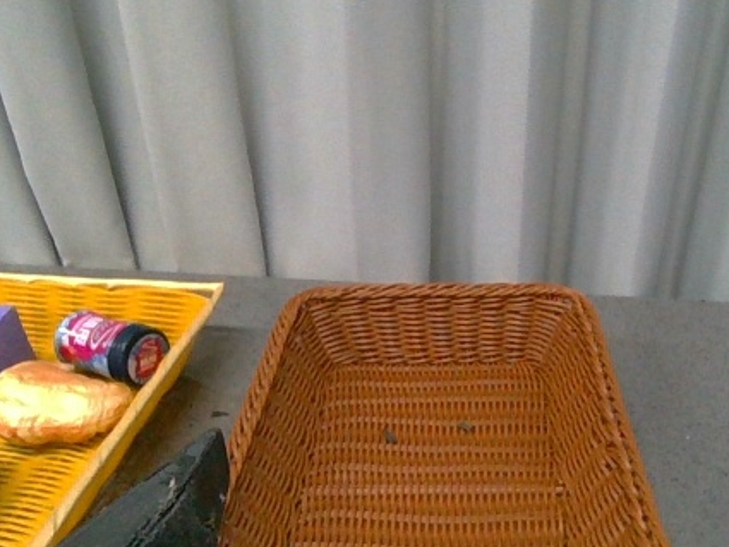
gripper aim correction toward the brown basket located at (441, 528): 0.008 meters left, 0.262 meters down
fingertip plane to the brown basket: 0.211 meters
